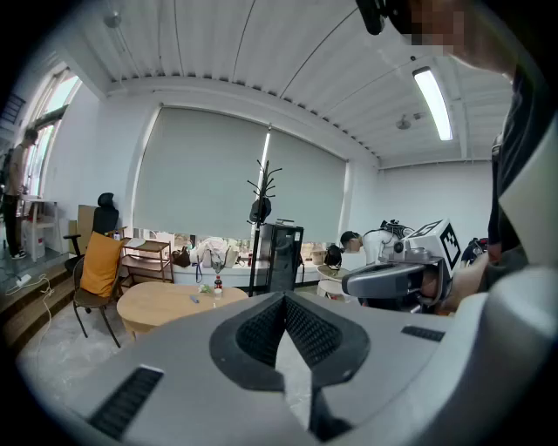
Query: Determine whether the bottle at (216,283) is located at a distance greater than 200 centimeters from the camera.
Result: No.
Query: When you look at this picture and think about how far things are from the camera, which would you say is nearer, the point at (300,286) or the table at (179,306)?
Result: table at (179,306)
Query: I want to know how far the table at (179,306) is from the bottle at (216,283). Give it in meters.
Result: 0.331
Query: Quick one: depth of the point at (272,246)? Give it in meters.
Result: 1.419
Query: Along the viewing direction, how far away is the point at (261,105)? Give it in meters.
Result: 1.532
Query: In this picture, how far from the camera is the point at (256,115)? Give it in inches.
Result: 63.3
